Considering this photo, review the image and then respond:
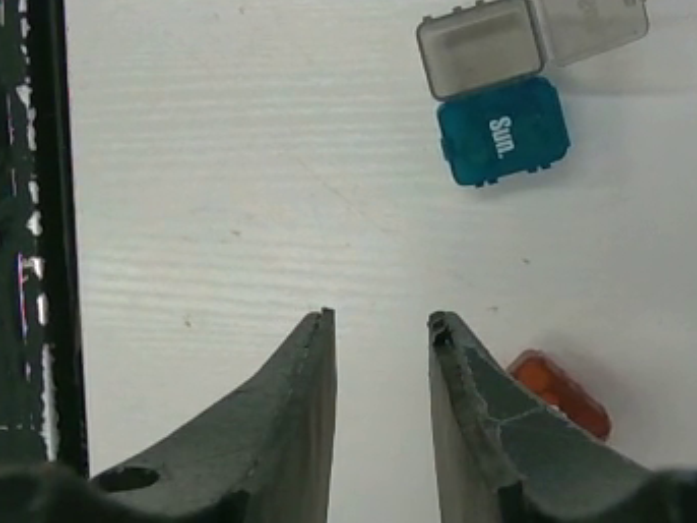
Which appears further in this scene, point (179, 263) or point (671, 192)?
point (179, 263)

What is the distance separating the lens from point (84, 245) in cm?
31.1

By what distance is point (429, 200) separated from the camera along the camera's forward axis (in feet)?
0.936

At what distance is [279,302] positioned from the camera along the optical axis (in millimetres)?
301

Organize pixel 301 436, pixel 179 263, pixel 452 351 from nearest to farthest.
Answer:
pixel 301 436 < pixel 452 351 < pixel 179 263

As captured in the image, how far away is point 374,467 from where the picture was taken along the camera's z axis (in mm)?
304

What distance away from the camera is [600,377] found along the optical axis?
0.934 ft

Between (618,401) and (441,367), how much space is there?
0.630 feet

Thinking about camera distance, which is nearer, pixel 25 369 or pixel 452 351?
pixel 452 351

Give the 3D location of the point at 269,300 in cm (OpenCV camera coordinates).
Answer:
(-2.9, 1.4, 30.2)

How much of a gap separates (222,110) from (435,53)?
8.5 centimetres

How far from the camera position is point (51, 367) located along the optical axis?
320 mm

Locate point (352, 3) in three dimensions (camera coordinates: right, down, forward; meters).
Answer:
(0.002, -0.092, 0.279)

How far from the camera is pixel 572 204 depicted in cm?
27.7

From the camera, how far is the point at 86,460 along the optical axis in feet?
1.071

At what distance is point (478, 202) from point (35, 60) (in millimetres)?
175

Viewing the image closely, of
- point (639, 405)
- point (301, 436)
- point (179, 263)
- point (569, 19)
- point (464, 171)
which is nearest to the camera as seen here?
point (301, 436)

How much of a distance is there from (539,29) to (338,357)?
5.41 inches

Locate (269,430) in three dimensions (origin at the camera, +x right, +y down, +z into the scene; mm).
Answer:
(-9, 19, 91)

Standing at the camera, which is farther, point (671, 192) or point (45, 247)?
point (45, 247)

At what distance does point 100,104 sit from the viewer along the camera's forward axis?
11.87 inches

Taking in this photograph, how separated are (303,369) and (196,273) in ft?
0.654

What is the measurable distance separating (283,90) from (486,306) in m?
0.108
